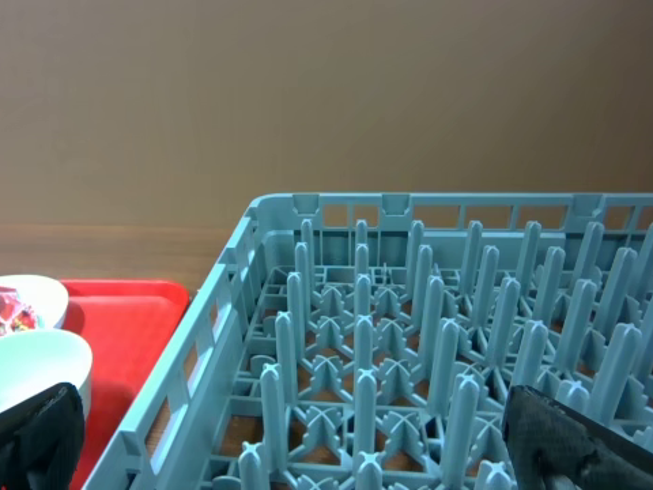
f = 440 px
| nearer to lens (the spot at (233, 252) / the spot at (151, 172)) | the spot at (233, 252) |
| the spot at (291, 98) distance from lens | 57.0 centimetres |
| measured distance the spot at (323, 345) to the spot at (151, 172) | 39.9 centimetres |
| estimated depth of the spot at (127, 222) | 66.4 centimetres |
| nearer item, the spot at (306, 459) vs the spot at (323, 345) | the spot at (306, 459) |
